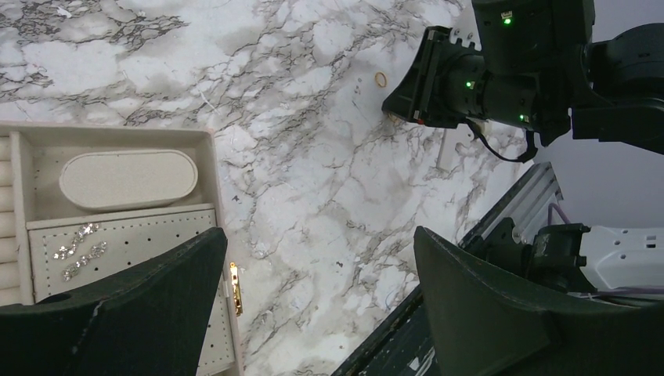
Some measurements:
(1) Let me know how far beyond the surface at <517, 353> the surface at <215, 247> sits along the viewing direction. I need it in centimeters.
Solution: 6.9 cm.
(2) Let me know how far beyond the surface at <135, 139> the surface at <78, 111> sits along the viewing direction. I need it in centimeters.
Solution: 3.9 cm.
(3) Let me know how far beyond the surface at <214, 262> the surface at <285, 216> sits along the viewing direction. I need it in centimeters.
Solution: 21.3 cm.
